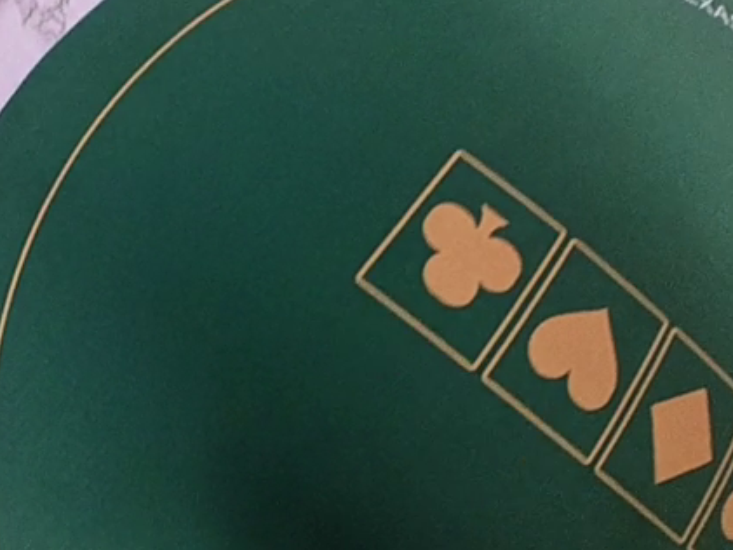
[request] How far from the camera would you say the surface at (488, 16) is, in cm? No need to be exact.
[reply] 21 centimeters
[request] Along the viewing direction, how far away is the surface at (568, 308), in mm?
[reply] 176 millimeters
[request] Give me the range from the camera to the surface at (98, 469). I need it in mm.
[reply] 144 millimeters
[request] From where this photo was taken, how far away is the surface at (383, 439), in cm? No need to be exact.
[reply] 16 centimeters
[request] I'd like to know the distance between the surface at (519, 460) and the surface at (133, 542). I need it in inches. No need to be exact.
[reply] 4 inches
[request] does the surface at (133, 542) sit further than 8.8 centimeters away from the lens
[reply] yes
